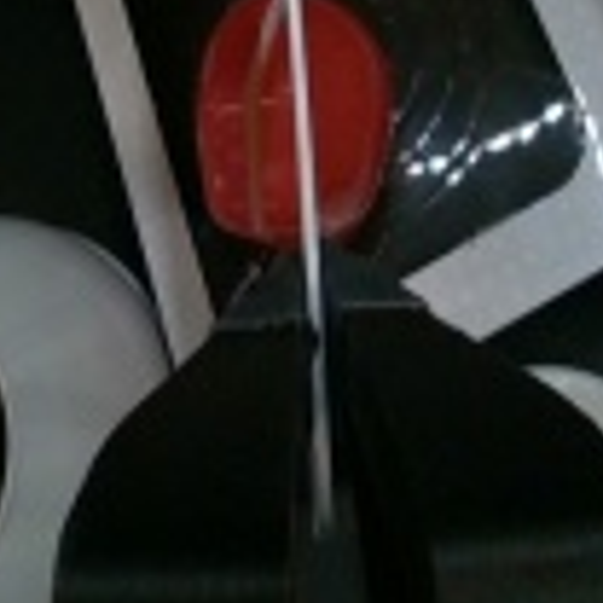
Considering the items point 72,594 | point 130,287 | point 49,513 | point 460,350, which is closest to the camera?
point 72,594

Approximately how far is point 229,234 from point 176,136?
36 mm

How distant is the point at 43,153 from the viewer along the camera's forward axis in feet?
1.15

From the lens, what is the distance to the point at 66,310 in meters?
0.29

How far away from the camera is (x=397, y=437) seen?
9.2 centimetres

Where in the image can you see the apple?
(292,107)

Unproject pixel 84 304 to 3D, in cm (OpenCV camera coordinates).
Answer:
(-7.2, 0.0, 29.9)

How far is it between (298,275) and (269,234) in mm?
157

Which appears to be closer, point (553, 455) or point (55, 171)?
point (553, 455)

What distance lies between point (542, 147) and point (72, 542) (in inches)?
10.22

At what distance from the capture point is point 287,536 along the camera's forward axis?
0.252 feet

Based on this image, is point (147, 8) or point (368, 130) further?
point (147, 8)

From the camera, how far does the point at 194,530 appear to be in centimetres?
7.7

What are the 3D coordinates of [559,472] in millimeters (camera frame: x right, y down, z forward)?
(23, 11, 84)

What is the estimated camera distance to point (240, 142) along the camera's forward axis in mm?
279

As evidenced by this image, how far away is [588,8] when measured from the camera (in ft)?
1.03

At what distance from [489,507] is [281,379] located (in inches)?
1.08

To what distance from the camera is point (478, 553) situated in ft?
0.25
